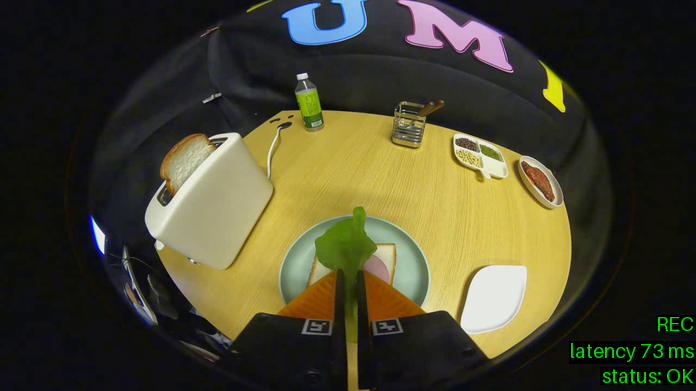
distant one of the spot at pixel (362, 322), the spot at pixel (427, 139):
The spot at pixel (427, 139).
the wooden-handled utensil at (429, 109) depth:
28.7 cm.
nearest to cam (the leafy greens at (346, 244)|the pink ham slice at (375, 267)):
The leafy greens.
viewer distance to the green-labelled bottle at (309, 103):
41.2 cm.
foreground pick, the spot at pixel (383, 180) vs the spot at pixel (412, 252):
The spot at pixel (412, 252).
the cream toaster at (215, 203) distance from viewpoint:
19.6 cm.
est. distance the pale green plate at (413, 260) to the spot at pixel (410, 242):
3.2 cm.
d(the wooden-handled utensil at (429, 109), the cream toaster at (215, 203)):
41.8 cm.
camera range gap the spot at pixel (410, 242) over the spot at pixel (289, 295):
4.1 cm.
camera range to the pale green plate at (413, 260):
23.6 cm.
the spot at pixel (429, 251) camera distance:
25.6 cm.
